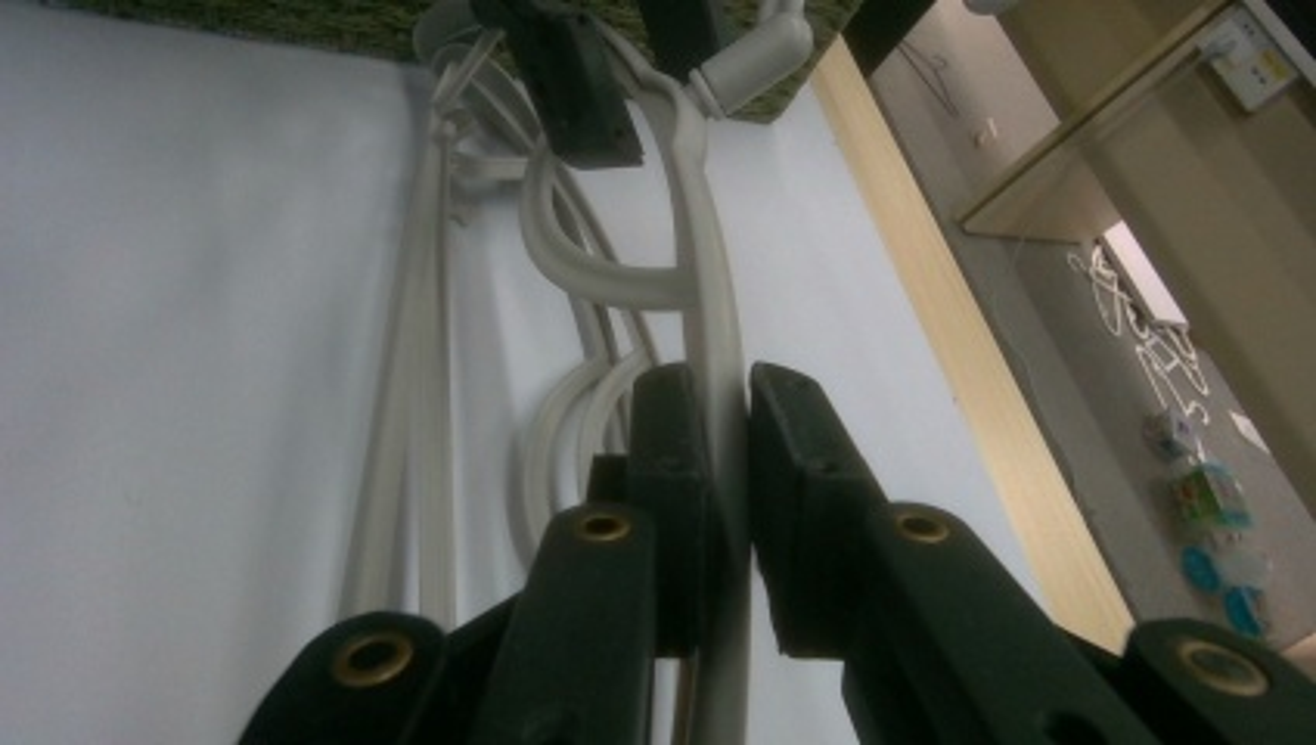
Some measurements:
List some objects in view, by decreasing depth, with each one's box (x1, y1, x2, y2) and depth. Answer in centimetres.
white cable: [1068, 245, 1210, 397], 199.5 cm
white cable: [1133, 345, 1210, 425], 190.4 cm
white power strip: [1198, 6, 1300, 112], 124.3 cm
white cable: [559, 168, 658, 484], 32.0 cm
white cable: [469, 62, 658, 360], 31.9 cm
white cable: [453, 152, 528, 183], 31.3 cm
white cable: [577, 351, 652, 500], 28.5 cm
white cable: [512, 357, 608, 565], 26.2 cm
white cable: [410, 112, 472, 627], 25.9 cm
white cable: [338, 137, 438, 618], 22.4 cm
white cable: [599, 25, 751, 745], 14.2 cm

